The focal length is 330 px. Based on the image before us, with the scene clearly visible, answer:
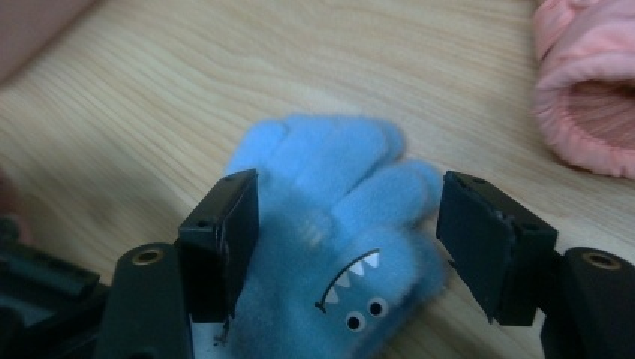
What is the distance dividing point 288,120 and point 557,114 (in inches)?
3.87

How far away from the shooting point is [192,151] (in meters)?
0.157

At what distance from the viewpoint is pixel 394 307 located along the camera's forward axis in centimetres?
9.5

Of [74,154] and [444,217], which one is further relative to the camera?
[74,154]

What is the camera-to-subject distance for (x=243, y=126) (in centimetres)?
15.6

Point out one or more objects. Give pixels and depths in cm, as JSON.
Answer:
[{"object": "blue glove", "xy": [337, 253], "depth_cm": 10.7}]

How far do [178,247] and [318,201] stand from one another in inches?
2.30

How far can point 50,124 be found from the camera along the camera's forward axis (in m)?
0.190

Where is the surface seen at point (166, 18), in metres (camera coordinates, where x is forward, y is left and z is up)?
(0.205, 0.095, 0.102)

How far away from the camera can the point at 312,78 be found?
15.8 centimetres

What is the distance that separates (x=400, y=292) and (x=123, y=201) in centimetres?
13.3

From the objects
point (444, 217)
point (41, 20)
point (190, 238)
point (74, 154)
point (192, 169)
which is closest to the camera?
point (190, 238)

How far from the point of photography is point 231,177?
94 millimetres

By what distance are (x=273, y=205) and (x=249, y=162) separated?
2.6 cm

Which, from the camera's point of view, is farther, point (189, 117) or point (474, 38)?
point (189, 117)

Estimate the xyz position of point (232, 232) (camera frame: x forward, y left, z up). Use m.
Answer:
(0.075, 0.019, -0.012)

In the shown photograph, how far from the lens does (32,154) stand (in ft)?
0.600

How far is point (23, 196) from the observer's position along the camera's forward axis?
171mm
